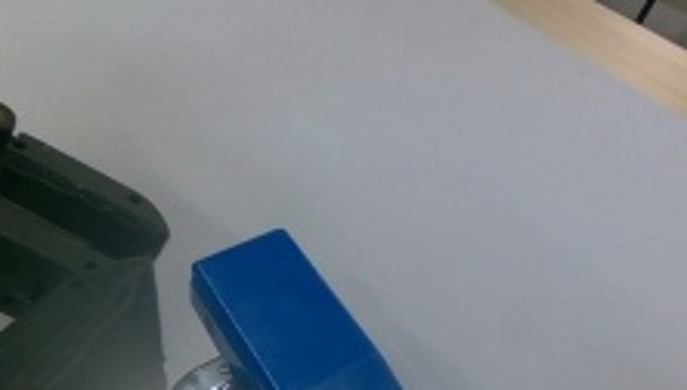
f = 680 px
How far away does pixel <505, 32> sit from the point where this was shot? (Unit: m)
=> About 0.35 m from the camera.
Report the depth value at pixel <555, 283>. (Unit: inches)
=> About 9 in from the camera.
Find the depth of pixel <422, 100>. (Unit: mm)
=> Its depth is about 298 mm.
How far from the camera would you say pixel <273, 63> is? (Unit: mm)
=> Estimated at 316 mm.
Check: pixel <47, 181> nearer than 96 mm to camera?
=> no
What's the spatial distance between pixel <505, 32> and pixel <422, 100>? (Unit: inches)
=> My estimate is 3 in.
